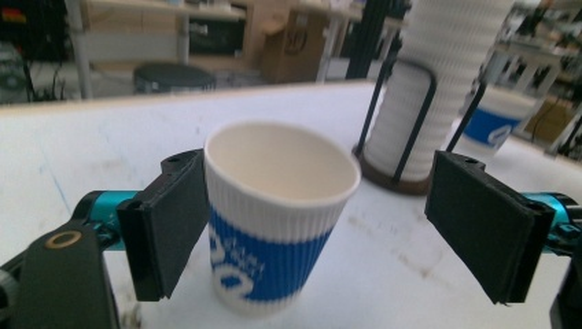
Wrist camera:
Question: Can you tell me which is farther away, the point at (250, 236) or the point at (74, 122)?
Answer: the point at (74, 122)

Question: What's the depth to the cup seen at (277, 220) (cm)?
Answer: 12.3 centimetres

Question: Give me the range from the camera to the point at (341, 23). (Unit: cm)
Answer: 222.0 centimetres

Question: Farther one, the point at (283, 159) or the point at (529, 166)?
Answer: the point at (529, 166)

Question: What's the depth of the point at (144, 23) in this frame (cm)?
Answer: 187.2 centimetres

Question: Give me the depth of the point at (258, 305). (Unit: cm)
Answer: 16.1 centimetres

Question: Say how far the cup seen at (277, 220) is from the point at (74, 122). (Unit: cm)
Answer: 29.7 centimetres

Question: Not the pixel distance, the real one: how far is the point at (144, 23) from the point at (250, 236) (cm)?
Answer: 216.6 centimetres

